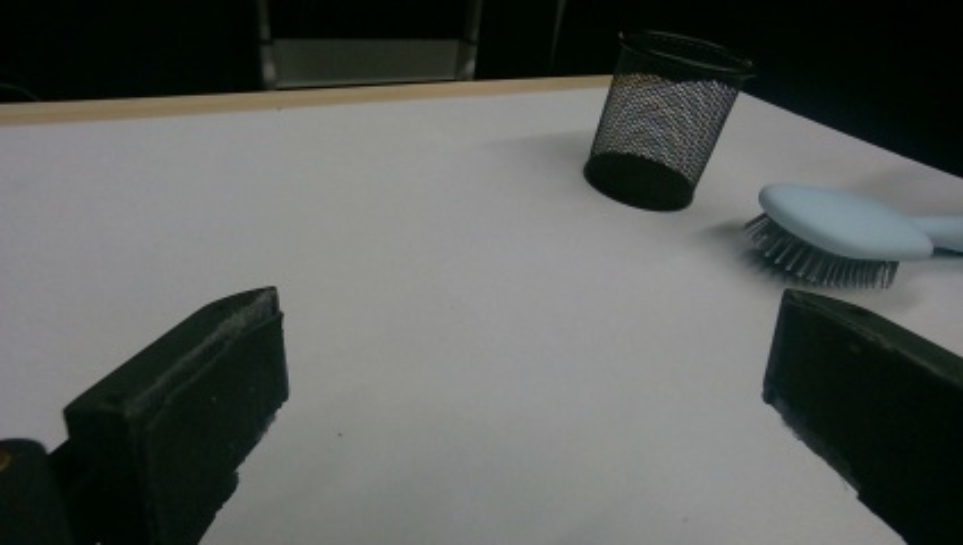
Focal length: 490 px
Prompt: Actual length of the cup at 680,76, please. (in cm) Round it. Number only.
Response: 12

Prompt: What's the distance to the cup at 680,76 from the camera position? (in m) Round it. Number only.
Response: 0.30

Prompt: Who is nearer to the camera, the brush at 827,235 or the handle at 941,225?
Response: brush

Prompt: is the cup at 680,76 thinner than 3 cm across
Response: No.

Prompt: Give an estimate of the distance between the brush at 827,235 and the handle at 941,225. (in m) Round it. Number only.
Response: 0.15

